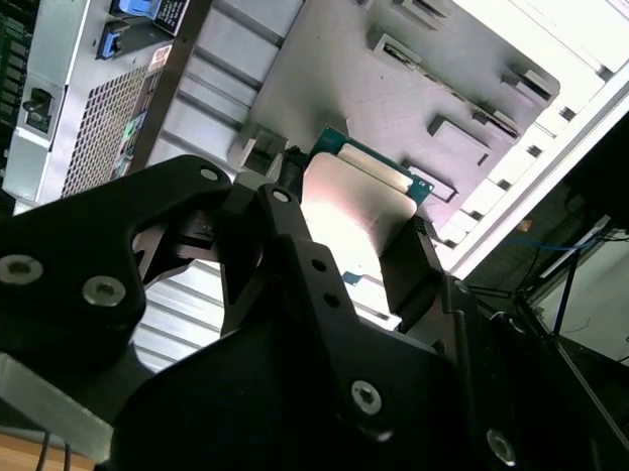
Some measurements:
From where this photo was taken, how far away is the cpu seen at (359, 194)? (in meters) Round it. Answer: ~0.15 m
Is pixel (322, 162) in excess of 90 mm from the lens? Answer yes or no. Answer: Yes
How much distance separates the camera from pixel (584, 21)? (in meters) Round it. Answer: ~0.31 m
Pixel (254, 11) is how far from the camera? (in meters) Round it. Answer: ~0.30 m
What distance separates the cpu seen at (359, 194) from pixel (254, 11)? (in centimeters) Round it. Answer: ~23 cm
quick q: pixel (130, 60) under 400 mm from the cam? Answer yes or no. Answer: Yes
